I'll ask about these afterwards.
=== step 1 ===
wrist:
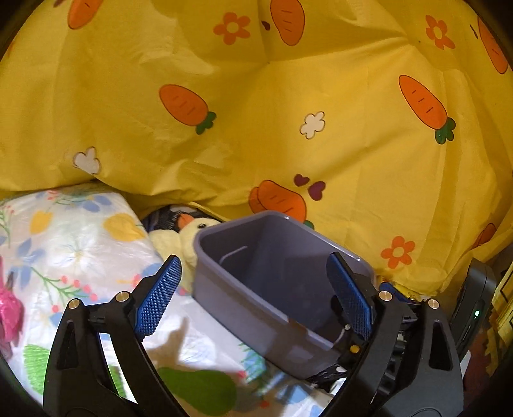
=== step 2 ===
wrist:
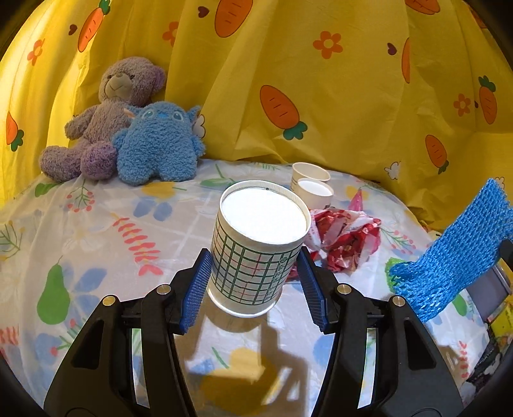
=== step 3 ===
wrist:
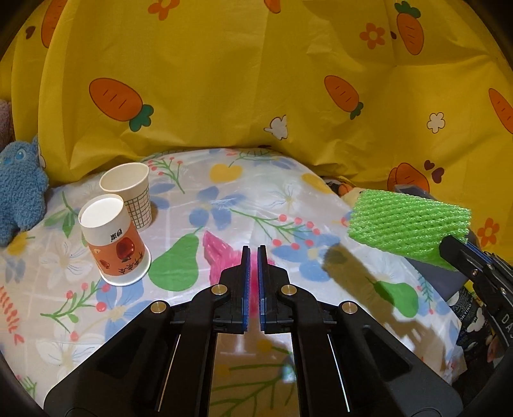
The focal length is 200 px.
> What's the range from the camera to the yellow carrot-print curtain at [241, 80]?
29.5 cm
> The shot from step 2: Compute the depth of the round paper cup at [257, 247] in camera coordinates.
8.9 cm
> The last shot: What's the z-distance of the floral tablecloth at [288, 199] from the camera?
32.4 cm
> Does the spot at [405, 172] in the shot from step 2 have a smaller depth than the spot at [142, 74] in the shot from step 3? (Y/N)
N
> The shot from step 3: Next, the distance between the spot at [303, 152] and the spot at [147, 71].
42.3 cm
